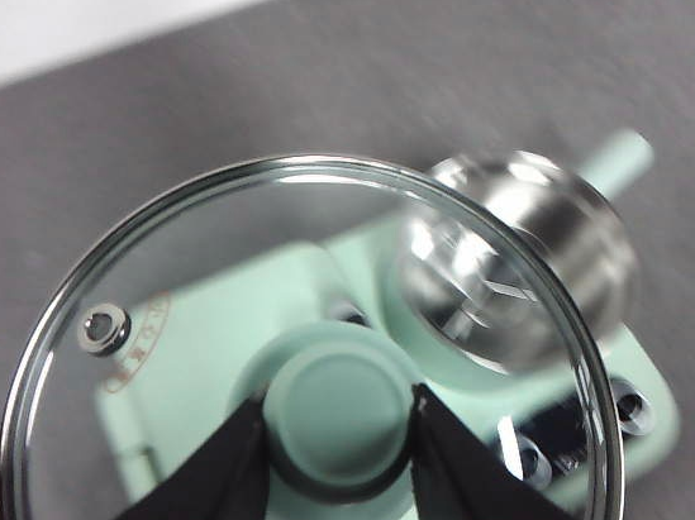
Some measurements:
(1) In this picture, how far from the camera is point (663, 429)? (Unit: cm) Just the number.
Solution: 42.2
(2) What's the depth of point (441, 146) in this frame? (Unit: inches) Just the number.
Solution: 22.4
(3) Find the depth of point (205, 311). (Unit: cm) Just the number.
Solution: 39.9
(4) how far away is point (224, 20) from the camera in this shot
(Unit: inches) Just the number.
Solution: 24.2
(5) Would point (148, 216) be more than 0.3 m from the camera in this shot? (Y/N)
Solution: N
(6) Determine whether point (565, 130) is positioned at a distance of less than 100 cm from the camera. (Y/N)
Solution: Y
